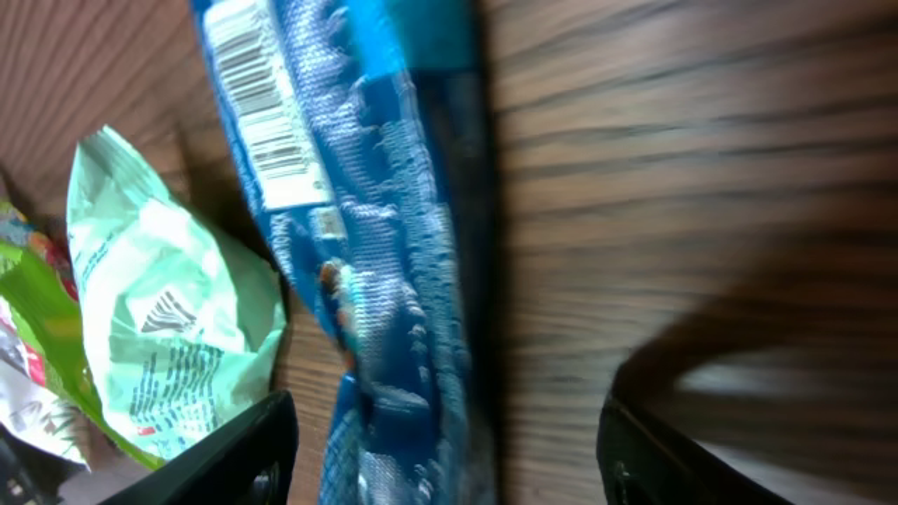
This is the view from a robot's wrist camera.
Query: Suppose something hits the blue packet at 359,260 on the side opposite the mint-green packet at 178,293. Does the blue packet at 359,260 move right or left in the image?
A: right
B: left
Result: B
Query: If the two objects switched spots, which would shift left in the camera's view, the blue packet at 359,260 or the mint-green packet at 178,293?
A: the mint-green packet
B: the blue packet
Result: B
